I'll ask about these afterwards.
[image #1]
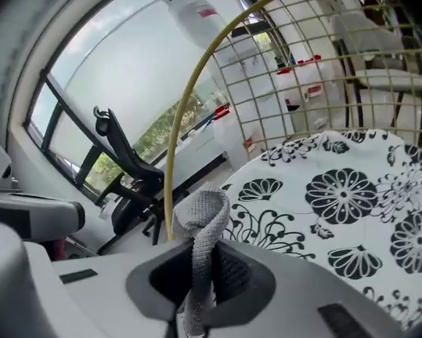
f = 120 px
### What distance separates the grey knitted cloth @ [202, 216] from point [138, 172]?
33.7in

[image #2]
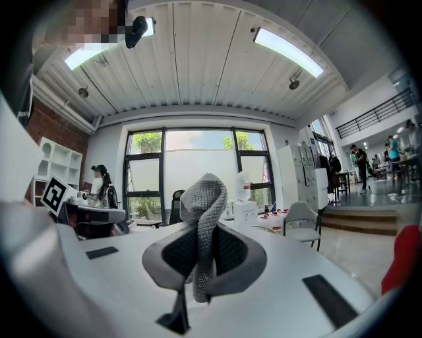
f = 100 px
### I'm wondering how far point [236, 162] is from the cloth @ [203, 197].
85.7in

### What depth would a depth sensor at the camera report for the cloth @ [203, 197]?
3.8in

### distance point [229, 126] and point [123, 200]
116.5in

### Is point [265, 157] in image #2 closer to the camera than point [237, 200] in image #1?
no

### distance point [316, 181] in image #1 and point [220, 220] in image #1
6.4in

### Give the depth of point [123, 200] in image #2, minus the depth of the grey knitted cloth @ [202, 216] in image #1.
63.8in

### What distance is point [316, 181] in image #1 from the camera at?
5.6in

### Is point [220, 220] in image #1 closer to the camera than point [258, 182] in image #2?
yes

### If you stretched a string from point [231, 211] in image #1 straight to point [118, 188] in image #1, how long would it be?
26.4in

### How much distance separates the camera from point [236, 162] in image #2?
85.5in

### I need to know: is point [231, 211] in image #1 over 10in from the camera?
no

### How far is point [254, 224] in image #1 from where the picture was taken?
5.6in

